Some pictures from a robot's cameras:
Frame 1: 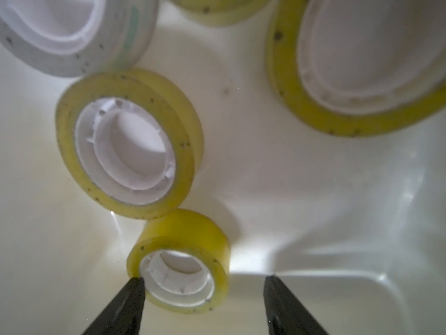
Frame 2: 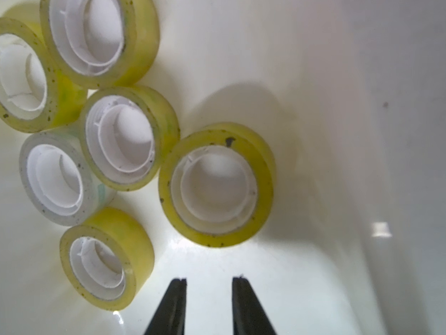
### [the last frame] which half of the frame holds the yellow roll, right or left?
left

